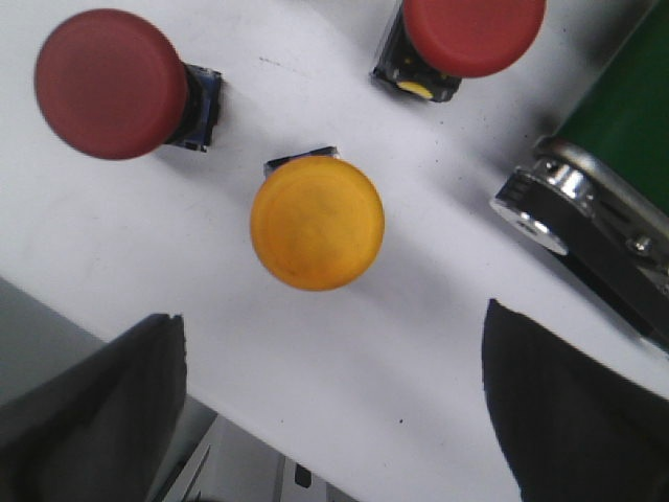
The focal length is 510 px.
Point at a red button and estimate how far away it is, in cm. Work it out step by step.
Location: (110, 75)
Edge pixels: (59, 135), (161, 33)
Apparent span = √((161 - 59)² + (135 - 33)²) = 144 px
Physical span ≈ 3.8 cm
Depth = focal length · physical span / apparent span = 510 · 3.8 / 144 = 13.5 cm
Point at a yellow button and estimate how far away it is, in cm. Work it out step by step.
Location: (317, 213)
Edge pixels: (317, 156), (317, 290)
Apparent span = 290 - 156 = 134 px
Physical span ≈ 3.8 cm
Depth = focal length · physical span / apparent span = 510 · 3.8 / 134 = 14.5 cm
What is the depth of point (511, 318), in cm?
10.7
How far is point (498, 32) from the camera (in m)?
0.14
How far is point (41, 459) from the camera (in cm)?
6.3
